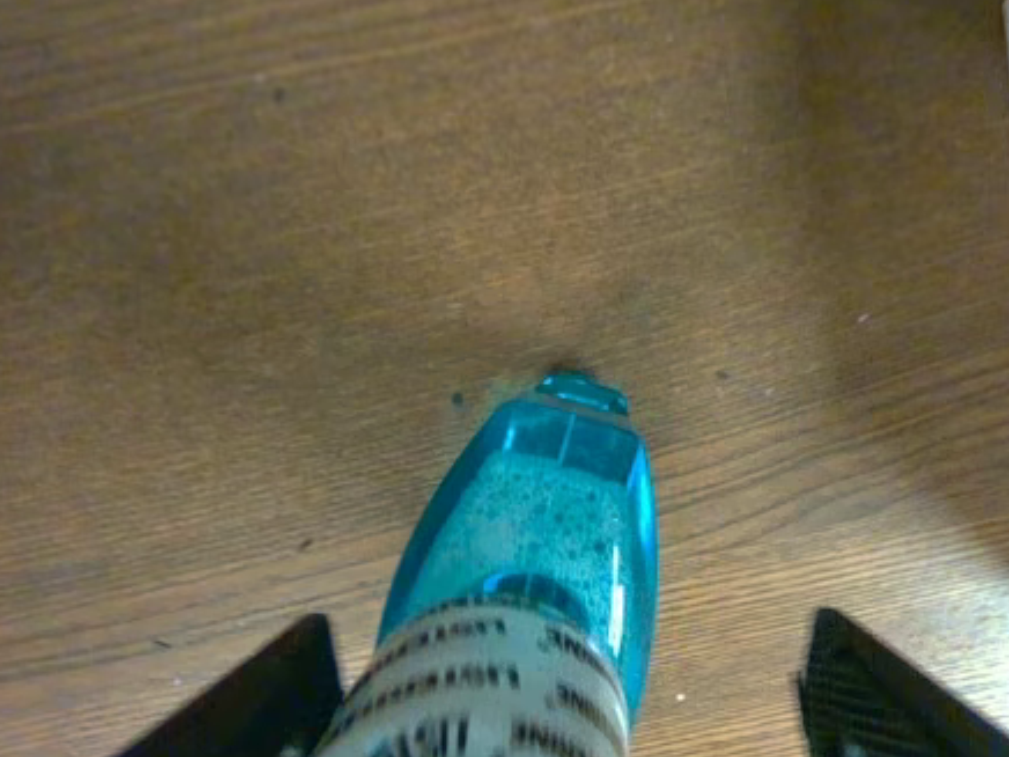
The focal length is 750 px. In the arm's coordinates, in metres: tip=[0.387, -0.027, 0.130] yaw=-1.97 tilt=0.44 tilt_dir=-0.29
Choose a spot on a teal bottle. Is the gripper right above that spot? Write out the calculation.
Teal bottle: at (528, 535)
Where the gripper would land: (570, 651)
Offset right in the image ~ -0.005 m
Offset up in the image ~ 0.015 m
Image right, in the arm's axes = (cos(yaw), sin(yaw)) = (cos(-1.97), sin(-1.97)) = (-0.389, -0.921)
Image up, in the arm's axes = (-sin(yaw), cos(yaw)) = (0.921, -0.389)
Move = offset right * image right + offset up * image up = -0.005 * (-0.389, -0.921) + 0.015 * (0.921, -0.389) = (0.016, -0.001) m
Goal = tip + move = (0.387, -0.027) + (0.016, -0.001) = (0.403, -0.028) m
Length of the move = sqrt(0.016**2 + (-0.001)**2) = 0.016 m
Lined up (within 0.02 m)? 0.016 < 0.02, so yes
